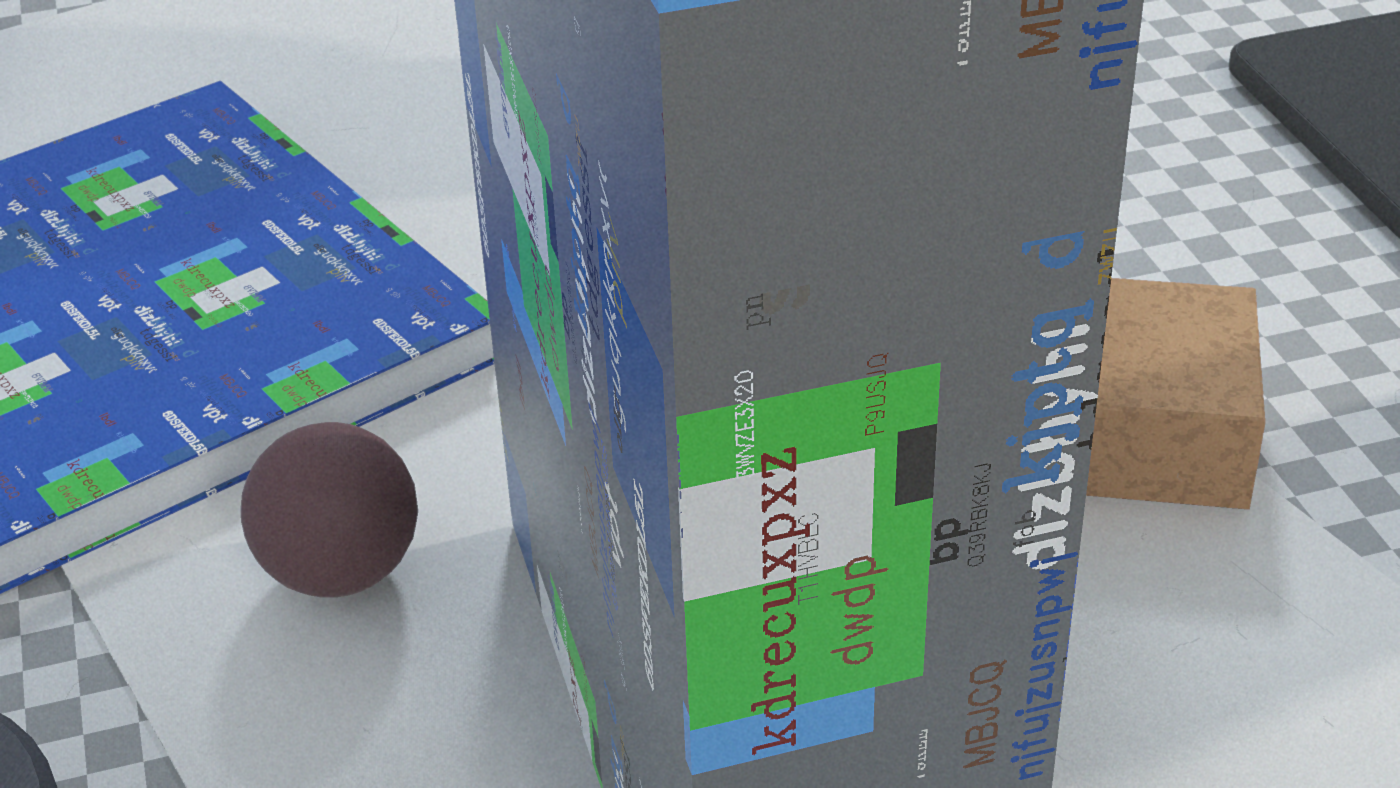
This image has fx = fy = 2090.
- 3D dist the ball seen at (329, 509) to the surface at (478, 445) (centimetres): 7
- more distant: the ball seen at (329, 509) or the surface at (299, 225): surface at (299, 225)
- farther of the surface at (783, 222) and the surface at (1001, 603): surface at (1001, 603)
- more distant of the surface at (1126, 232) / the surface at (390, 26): surface at (390, 26)
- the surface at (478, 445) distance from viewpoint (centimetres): 52
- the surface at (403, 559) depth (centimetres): 49
